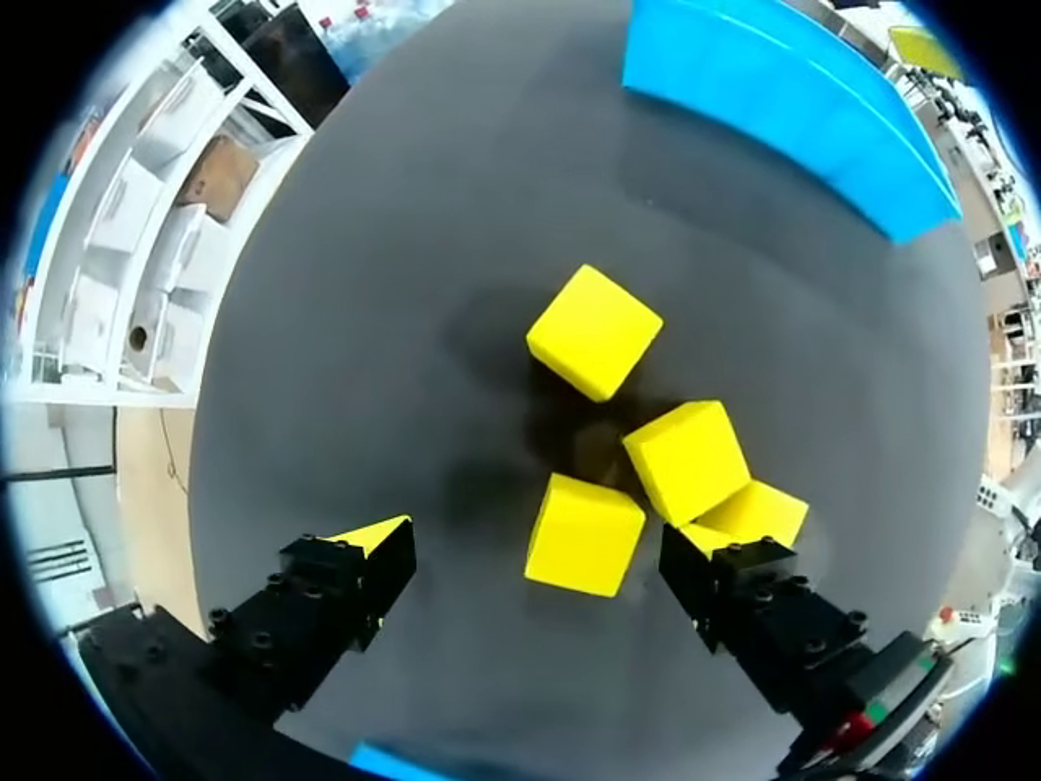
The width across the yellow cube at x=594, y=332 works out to 31 mm.
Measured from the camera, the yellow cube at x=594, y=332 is 98 mm away.
